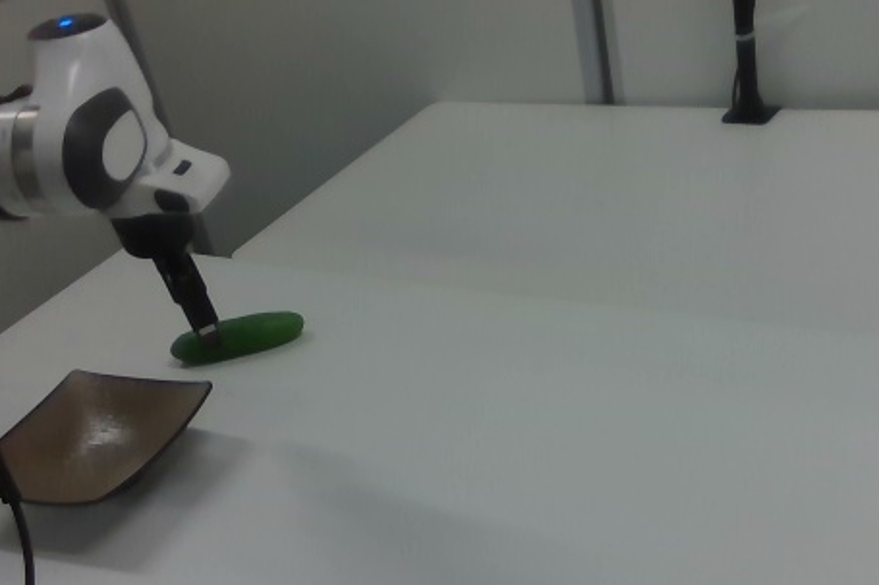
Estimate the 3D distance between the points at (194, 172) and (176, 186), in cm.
2.4
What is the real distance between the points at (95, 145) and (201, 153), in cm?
15.4
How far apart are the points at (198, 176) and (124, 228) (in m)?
0.098
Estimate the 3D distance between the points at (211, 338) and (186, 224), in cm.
12.2
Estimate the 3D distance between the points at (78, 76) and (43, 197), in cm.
10.7
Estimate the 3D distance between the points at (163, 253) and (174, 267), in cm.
2.0
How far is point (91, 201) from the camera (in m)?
0.982
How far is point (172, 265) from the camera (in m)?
1.148
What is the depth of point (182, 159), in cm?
109.9
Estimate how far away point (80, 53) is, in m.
0.988
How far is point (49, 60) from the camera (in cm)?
98.4
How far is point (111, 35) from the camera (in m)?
1.011
